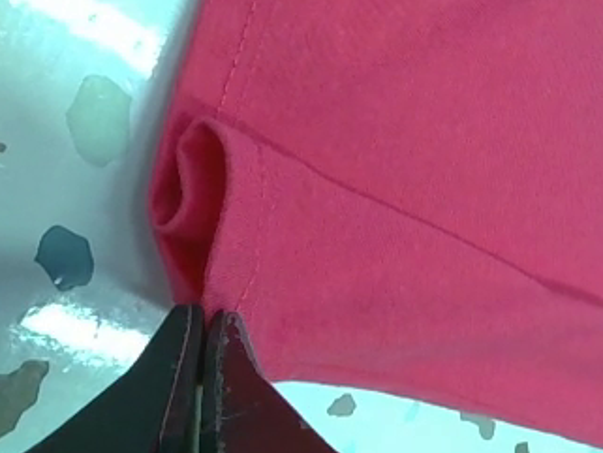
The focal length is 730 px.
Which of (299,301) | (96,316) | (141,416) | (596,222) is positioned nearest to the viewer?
(141,416)

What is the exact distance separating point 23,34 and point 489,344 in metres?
0.17

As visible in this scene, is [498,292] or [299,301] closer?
[299,301]

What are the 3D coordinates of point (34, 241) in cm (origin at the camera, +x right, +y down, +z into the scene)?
(-5.8, 0.3, 15.5)

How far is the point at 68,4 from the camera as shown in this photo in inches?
5.72

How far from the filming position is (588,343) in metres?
0.27

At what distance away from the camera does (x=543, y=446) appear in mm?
279

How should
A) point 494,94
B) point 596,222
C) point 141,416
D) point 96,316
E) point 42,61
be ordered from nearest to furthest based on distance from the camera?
point 141,416
point 42,61
point 96,316
point 494,94
point 596,222

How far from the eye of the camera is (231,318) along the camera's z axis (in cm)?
13.6

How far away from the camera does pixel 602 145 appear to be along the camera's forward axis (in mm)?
248

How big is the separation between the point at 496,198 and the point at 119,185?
0.12 meters

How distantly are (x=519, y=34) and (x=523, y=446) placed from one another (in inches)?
5.78

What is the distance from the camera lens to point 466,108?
0.698 ft

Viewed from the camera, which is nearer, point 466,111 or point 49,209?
point 49,209

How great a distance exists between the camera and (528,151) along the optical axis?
0.757 ft

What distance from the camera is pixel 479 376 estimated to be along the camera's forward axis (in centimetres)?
24.5

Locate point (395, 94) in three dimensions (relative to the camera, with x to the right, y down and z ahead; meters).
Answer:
(0.025, -0.035, 0.198)

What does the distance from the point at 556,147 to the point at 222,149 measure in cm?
12.1

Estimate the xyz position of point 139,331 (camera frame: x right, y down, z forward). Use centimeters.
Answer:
(-3.9, 2.5, 17.5)

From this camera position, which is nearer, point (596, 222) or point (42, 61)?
point (42, 61)

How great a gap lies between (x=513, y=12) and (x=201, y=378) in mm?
153

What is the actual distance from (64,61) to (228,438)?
0.317 ft

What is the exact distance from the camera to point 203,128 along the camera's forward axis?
0.17 meters
